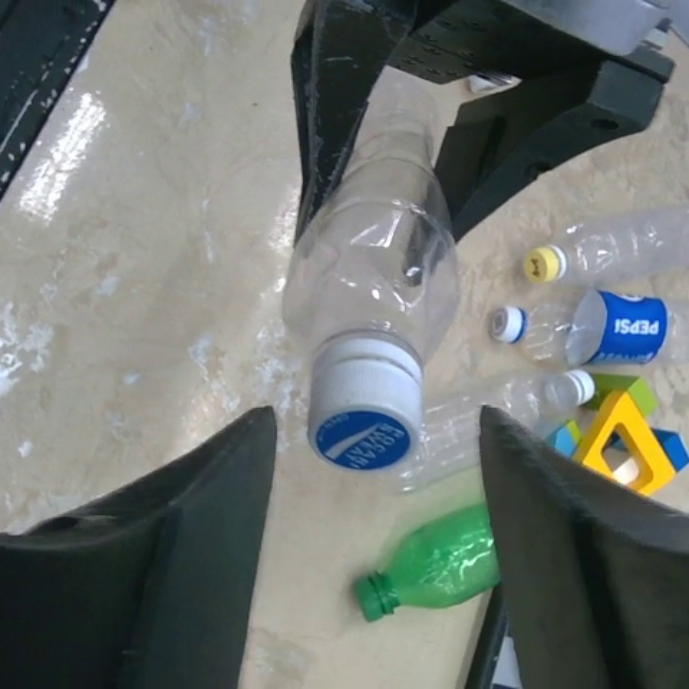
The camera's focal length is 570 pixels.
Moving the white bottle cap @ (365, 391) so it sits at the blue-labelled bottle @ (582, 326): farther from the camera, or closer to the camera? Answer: Farther.
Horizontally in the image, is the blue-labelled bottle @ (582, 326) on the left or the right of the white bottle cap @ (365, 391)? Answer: Right.
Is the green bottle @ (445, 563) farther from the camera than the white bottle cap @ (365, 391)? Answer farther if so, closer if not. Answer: Farther.
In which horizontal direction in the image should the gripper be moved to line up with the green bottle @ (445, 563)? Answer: Right.
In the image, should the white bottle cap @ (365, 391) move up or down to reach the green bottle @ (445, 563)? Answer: Down.
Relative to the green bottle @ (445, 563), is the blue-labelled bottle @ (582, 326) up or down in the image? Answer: Up.
